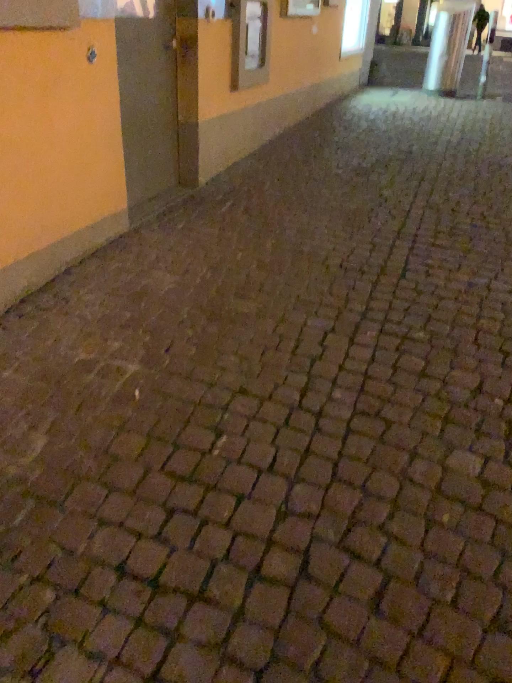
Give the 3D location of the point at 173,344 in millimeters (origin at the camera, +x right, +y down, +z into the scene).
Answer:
(-331, 41, 2299)

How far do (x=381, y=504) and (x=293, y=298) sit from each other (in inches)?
49.8

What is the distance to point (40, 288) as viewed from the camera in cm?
261

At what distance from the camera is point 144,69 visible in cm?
332

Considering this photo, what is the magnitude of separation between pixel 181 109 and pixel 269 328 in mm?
2017

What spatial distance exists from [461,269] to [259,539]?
2113mm

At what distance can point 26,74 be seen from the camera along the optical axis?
2.27 m

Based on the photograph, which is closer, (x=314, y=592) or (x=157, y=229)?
(x=314, y=592)

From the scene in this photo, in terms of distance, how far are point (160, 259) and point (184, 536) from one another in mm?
1795

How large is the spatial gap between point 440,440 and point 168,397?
937 mm

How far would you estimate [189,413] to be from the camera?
1947 millimetres

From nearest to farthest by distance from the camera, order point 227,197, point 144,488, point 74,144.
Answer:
point 144,488 < point 74,144 < point 227,197

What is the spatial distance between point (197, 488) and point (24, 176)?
5.10 ft

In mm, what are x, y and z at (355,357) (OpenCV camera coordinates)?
(405, 95, 2297)

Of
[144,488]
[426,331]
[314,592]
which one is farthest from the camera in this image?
[426,331]

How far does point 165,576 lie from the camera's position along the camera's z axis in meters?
1.41

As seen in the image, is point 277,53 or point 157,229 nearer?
point 157,229

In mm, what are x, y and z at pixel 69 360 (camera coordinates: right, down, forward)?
(-710, 100, 2166)

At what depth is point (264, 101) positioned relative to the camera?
4.85 m

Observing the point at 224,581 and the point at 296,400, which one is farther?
the point at 296,400

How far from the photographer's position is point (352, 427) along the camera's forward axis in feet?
6.34

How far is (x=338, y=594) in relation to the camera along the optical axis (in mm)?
1377

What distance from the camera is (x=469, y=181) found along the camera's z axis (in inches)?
183
